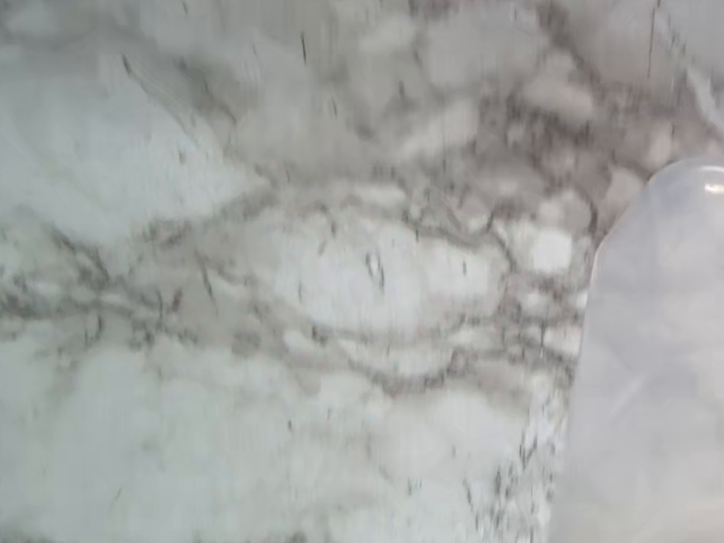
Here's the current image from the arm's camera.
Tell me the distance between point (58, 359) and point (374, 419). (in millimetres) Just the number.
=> 159
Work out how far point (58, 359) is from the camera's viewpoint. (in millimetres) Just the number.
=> 324
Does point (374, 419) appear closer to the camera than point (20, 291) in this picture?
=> yes
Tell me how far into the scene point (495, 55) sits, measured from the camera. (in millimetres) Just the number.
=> 246
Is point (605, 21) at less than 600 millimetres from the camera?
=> yes
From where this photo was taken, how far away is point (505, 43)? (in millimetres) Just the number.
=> 244
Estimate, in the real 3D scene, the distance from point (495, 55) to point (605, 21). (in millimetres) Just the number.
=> 52
